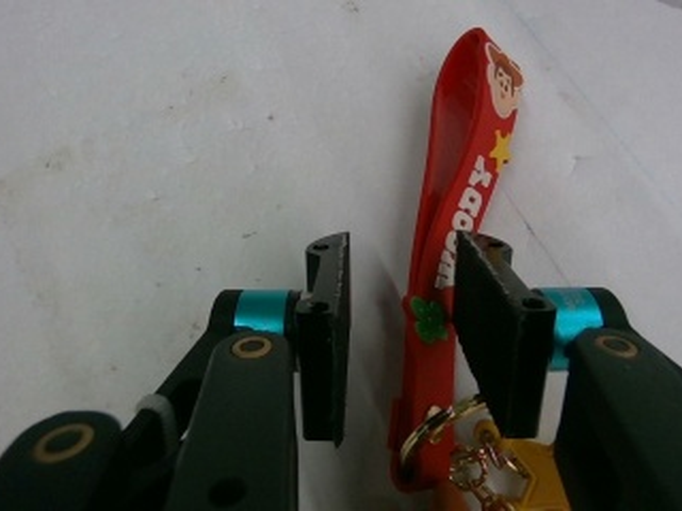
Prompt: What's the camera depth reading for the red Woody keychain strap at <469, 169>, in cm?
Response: 10.6

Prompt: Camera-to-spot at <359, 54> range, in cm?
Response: 13.6

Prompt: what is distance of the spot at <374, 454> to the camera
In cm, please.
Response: 10.4

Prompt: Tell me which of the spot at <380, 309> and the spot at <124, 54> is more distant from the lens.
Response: spot at <124, 54>

